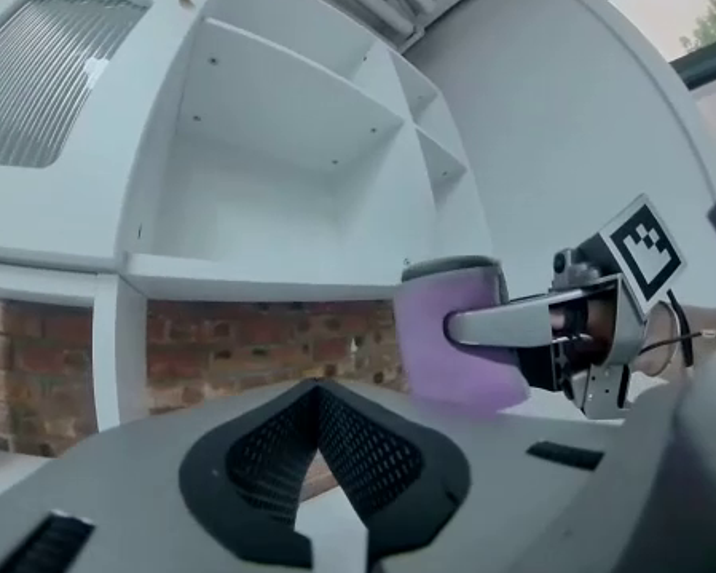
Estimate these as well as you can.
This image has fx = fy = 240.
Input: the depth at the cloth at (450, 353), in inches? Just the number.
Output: 7.3
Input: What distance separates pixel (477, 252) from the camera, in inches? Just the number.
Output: 24.0
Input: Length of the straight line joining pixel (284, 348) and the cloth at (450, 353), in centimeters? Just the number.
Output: 41.7
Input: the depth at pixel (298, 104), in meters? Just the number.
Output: 0.333
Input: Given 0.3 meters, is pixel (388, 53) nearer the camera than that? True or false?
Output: False.
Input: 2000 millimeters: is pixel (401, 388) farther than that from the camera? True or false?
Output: False.
